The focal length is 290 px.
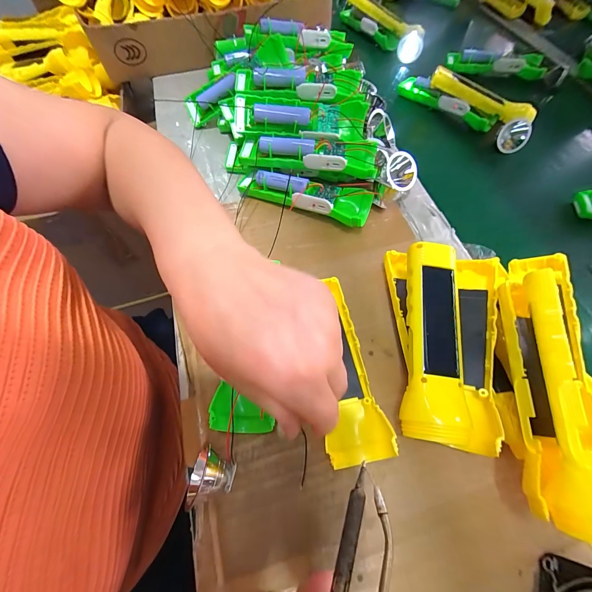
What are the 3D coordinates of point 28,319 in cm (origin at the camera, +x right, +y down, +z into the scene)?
(-16.1, 1.4, 17.5)

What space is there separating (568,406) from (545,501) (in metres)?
0.060

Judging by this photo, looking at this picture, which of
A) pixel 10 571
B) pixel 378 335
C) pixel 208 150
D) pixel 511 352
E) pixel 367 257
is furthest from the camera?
pixel 208 150

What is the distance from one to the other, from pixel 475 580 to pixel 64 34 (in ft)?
3.075

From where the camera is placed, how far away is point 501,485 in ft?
0.738

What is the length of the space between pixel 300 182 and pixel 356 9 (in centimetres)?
50.9

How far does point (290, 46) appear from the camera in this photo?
43.9cm

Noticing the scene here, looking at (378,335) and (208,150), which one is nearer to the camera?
(378,335)

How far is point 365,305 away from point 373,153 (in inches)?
7.54

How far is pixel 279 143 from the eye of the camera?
34.2cm

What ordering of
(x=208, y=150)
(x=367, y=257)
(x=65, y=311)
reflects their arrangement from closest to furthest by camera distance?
1. (x=65, y=311)
2. (x=367, y=257)
3. (x=208, y=150)

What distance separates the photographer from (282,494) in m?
0.224

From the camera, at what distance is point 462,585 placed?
200 millimetres

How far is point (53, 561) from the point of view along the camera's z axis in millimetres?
158

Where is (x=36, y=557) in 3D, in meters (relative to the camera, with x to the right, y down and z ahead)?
(-0.137, 0.138, 0.153)

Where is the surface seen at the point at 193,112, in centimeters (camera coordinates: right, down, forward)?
(-15.4, -27.5, 43.4)

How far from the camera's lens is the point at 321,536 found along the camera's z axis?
0.696ft

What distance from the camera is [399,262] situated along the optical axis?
0.318 m

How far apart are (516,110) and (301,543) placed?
2.001 ft

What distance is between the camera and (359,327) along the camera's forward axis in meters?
0.287

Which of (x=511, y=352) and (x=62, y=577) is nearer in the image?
(x=62, y=577)

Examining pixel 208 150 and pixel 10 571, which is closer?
pixel 10 571

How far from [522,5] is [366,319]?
815 millimetres
